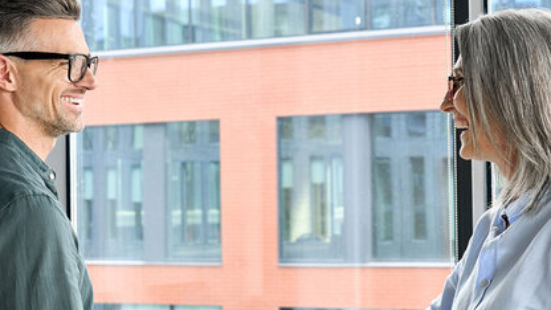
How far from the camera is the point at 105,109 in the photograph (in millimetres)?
3602

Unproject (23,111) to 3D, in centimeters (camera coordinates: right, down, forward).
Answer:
(-55, -9, 207)

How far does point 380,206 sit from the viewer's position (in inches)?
122

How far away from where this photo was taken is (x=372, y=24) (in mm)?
3120

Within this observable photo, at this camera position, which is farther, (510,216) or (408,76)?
(408,76)

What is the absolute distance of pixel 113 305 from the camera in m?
3.61

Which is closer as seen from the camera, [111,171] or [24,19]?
[24,19]

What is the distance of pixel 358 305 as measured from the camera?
3120mm

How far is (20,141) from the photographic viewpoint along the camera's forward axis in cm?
203

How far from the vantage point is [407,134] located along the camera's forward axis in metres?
3.05

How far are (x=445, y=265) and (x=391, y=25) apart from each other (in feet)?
2.61

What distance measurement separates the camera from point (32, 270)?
1784 mm

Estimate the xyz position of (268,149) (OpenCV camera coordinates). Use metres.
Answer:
(-0.03, -0.02, 3.28)

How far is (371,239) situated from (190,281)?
742 mm

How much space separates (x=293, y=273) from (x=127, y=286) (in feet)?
2.35

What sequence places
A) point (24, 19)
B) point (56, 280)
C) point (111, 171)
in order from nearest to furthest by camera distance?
point (56, 280), point (24, 19), point (111, 171)

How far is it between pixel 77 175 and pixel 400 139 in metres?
1.34

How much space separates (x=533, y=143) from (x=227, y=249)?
5.85 ft

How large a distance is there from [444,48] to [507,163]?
1.21 metres

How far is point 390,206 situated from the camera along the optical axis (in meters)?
3.08

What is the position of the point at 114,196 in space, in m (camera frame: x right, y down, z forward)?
(-0.61, 0.16, 3.60)

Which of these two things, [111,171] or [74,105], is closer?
[74,105]

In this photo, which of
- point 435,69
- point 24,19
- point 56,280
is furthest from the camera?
point 435,69
